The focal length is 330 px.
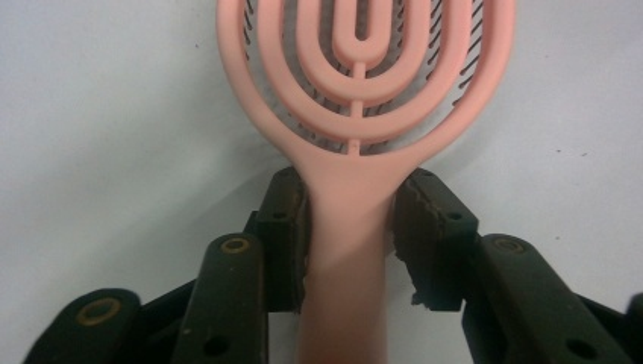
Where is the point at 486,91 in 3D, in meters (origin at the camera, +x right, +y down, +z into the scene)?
(0.038, -0.021, 0.075)

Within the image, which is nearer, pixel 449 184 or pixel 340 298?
pixel 340 298

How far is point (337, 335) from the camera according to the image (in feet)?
0.26

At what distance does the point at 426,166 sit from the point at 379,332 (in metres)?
0.06

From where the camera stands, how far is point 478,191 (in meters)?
0.11

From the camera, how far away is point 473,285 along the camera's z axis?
0.07 metres

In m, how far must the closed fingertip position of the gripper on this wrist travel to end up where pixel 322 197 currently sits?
0.03

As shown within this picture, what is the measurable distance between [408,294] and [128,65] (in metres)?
0.13

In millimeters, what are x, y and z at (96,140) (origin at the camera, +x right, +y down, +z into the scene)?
(-80, -15, 116)

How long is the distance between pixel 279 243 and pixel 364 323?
0.03m

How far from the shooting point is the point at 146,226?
112 mm

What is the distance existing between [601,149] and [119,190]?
16.4cm

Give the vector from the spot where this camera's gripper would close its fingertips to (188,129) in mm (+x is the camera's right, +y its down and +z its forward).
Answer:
(-56, -26, 2)

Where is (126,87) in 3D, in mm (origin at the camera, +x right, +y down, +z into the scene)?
(-70, -34, 118)

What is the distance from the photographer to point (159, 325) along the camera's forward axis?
0.205ft

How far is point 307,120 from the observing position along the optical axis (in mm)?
77

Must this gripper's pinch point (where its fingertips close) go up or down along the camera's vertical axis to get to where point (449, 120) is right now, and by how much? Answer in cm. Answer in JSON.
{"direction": "up", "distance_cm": 2.2}

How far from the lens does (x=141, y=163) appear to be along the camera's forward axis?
0.375 feet

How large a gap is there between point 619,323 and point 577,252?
57 mm

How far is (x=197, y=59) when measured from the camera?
0.387 ft

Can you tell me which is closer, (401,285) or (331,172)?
(331,172)

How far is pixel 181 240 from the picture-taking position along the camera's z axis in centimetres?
11.1

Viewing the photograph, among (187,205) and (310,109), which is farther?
(187,205)

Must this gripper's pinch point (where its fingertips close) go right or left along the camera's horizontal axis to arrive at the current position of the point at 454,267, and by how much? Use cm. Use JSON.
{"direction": "right", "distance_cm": 1.9}

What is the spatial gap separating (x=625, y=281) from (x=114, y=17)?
198 mm
